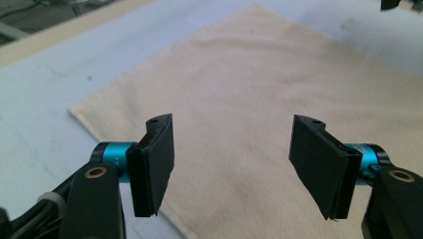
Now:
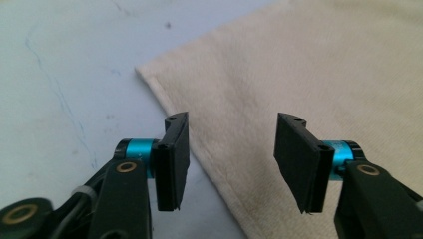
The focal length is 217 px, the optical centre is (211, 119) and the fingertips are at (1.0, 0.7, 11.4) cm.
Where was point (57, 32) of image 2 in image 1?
[11, 96]
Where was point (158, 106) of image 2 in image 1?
[86, 132]
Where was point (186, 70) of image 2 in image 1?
[99, 104]
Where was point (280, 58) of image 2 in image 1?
[160, 86]
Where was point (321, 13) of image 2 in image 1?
[190, 52]
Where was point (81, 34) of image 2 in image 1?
[29, 95]
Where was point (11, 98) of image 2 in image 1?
out of view
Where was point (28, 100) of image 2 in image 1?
out of view
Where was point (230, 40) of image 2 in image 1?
[128, 80]
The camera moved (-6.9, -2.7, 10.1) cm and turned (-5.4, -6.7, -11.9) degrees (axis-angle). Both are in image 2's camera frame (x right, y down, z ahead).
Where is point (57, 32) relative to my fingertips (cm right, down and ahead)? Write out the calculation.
Same point in image 1: (11, 96)
Lens distortion: small
Without the rotation = (11, 96) rotated by (5.4, 6.7, 11.9) degrees = (60, 43)
Parallax in y = 43 - 32 = 11 px
Pixels from centre = 43 - 119 = -76 px
Depth = (focal length * move down - pixels from centre * move ahead) / parallax = (217 * (-2.7) - (-76) * 10.1) / 11 = (-585.9 - (-767.6)) / 11 = 181.7 / 11 = 16.5 cm
Right of the camera ≈ -11.9 cm
Down from the camera ≈ -6.7 cm
From the fingertips = (right, down, depth) - fingertips = (-11.9, -6.7, 16.5) - (1.0, 0.7, 11.4) = (-12.9, -7.4, 5.1) cm
Between the fingers? no
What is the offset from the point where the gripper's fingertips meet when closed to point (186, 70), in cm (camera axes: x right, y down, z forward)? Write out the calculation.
Same point in image 1: (99, 104)
Lens distortion: small
Without the rotation = (99, 104) rotated by (5.4, 6.7, 11.9) degrees = (135, 65)
Parallax in x = 135 - 186 = -51 px
Pixels from centre = 135 - 211 = -76 px
Depth = (focal length * move right - pixels from centre * move ahead) / parallax = (217 * (-6.9) - (-76) * 10.1) / (-51) = (-1497.3 - (-767.6)) / (-51) = -729.7 / (-51) = 14.3 cm
Right of the camera = (x - centre x) * depth / focal length = (186 - 211) * 14.3 / 217 = -1.6 cm
Down from the camera = (y - centre y) * depth / focal length = (70 - 119) * 14.3 / 217 = -3.2 cm
From the fingertips = (right, down, depth) - fingertips = (-1.6, -3.2, 14.3) - (1.0, 0.7, 11.4) = (-2.6, -3.9, 2.9) cm
Between the fingers? no
